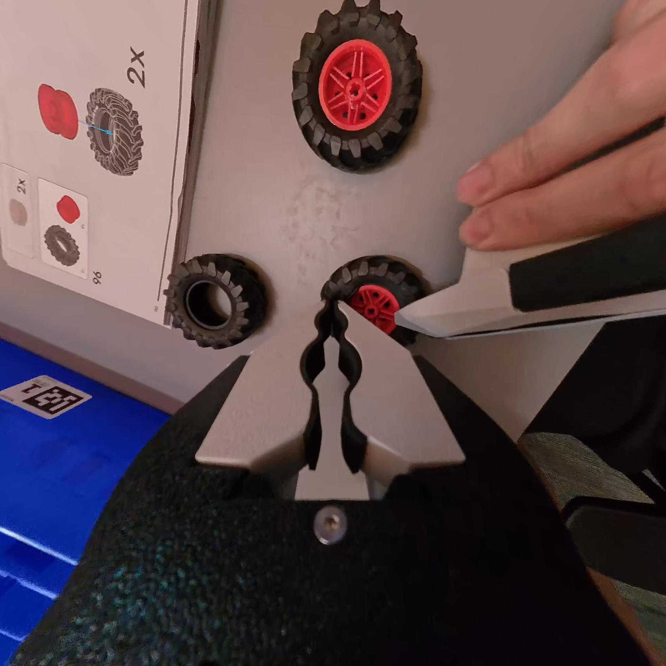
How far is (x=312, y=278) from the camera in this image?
0.562 feet

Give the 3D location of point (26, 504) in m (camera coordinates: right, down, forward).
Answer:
(-0.148, 0.083, 0.135)

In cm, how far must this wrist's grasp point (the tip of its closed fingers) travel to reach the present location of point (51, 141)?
19.0

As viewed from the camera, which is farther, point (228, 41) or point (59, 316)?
point (59, 316)

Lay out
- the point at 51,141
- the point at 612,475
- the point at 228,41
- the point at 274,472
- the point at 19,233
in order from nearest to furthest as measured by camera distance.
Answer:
the point at 274,472, the point at 228,41, the point at 51,141, the point at 19,233, the point at 612,475

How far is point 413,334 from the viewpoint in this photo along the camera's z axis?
0.500 feet

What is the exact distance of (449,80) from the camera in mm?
130

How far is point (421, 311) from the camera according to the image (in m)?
0.117

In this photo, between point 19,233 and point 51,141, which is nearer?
point 51,141

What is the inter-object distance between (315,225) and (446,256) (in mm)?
76

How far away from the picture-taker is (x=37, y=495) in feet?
0.461

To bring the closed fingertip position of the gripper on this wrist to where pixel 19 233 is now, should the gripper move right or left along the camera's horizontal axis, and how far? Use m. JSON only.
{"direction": "left", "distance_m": 0.210}

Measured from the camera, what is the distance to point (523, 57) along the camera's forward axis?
0.123 m

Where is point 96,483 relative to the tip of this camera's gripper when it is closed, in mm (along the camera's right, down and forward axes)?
(-132, 99, 4)

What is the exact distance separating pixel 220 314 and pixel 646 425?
0.345 meters

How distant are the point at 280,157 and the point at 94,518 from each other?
0.690 ft

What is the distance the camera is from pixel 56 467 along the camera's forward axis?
0.156 meters

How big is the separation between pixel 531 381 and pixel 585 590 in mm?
150

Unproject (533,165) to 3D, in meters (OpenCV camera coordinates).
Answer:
(0.057, -0.048, 0.080)

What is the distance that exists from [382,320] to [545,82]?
0.420 ft

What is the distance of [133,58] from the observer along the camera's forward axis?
5.48 inches

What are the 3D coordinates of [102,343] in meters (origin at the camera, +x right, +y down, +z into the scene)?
(-0.173, 0.008, 0.210)

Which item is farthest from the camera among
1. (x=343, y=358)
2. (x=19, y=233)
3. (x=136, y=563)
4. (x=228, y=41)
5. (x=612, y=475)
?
(x=612, y=475)

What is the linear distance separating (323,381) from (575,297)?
149mm

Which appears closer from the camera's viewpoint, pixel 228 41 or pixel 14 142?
pixel 228 41

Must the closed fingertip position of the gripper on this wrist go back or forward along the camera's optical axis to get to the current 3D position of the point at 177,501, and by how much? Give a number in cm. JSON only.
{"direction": "back", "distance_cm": 9.6}

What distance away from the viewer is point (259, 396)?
0.081 meters
